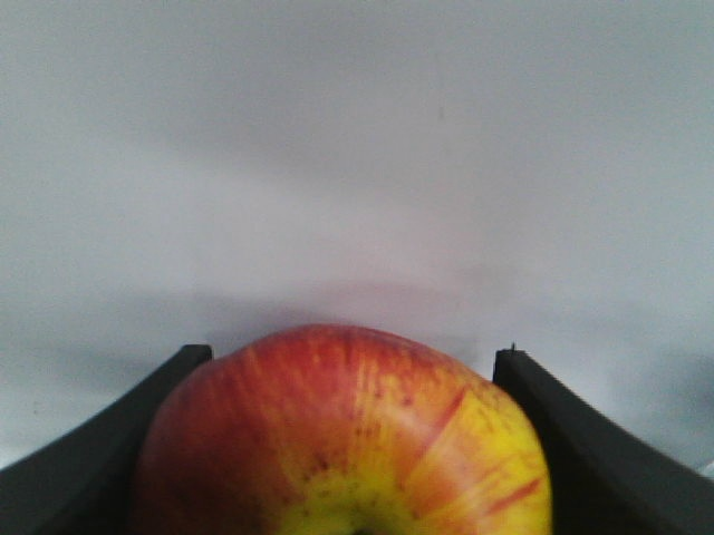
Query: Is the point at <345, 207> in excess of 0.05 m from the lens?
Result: Yes
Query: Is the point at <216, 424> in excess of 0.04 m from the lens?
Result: Yes
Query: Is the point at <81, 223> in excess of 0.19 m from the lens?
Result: No
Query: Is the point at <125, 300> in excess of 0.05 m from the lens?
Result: Yes
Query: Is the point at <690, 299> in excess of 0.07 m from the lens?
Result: Yes
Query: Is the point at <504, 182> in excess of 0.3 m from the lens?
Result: No
